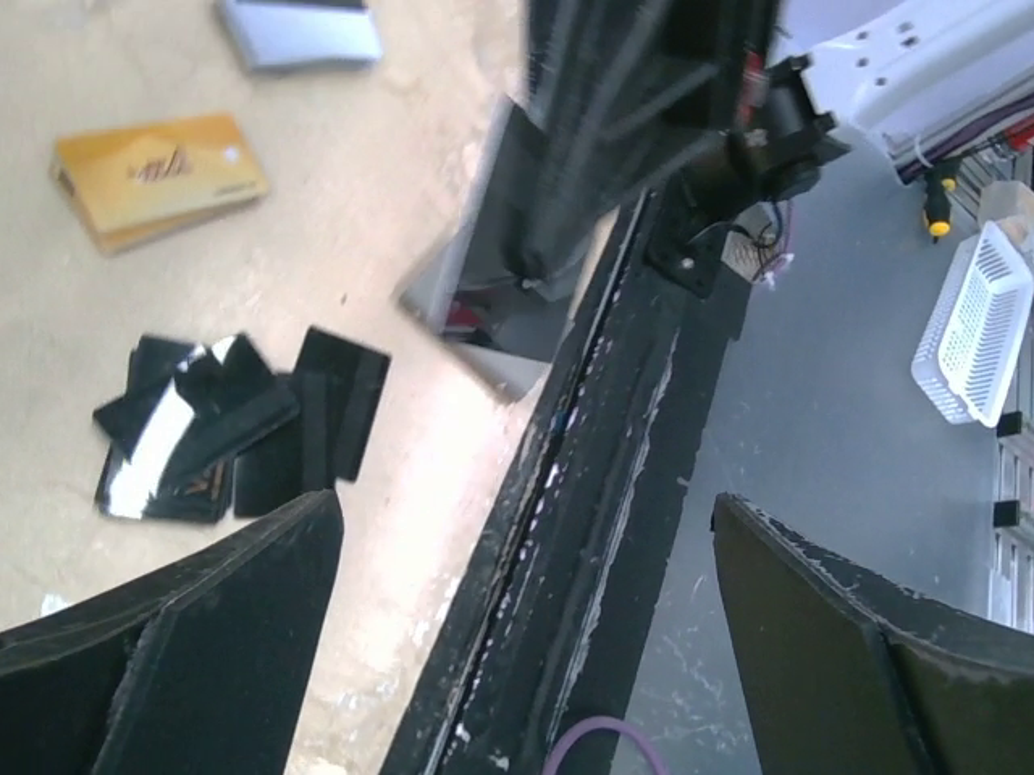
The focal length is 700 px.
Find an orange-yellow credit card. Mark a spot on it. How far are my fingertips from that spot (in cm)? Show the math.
Where the fingertips would meet: pixel (522, 508), depth ≈ 14.8 cm
Orange-yellow credit card: pixel (152, 176), depth ≈ 38.0 cm
Forward = object depth - fingertip depth = 38.0 - 14.8 = 23.2 cm
Right of the fingertips ≈ -21.7 cm
Down from the fingertips ≈ -14.4 cm
Straight-line distance = √(forward² + right² + down²) = √(23.2² + (-21.7)² + (-14.4)²) = 34.9 cm
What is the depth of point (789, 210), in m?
0.683
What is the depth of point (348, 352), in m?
0.427
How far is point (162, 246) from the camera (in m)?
0.387
